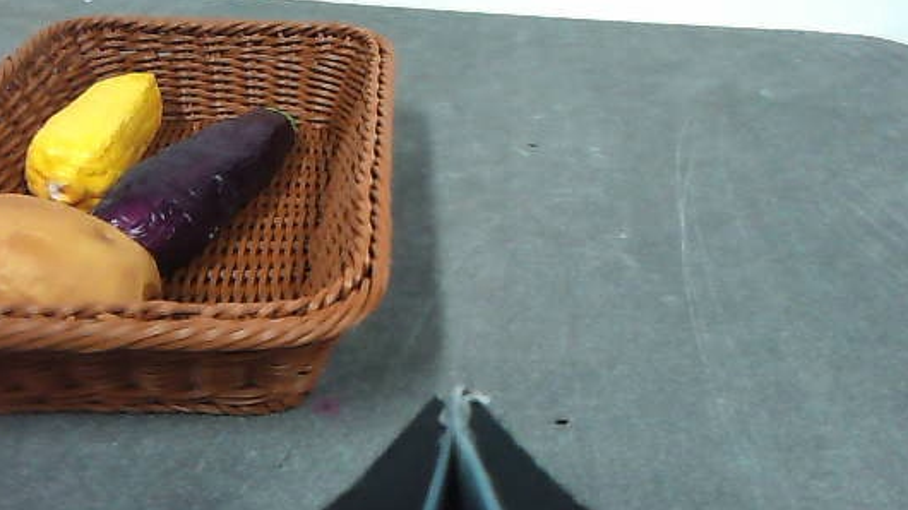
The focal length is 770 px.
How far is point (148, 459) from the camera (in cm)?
26.4
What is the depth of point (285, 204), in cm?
39.7
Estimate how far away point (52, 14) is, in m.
0.617
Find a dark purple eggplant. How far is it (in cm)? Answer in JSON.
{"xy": [172, 199], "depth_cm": 31.5}
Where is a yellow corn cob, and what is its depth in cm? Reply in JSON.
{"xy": [89, 142], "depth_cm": 34.2}
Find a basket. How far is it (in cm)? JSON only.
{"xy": [240, 334], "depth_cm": 23.0}
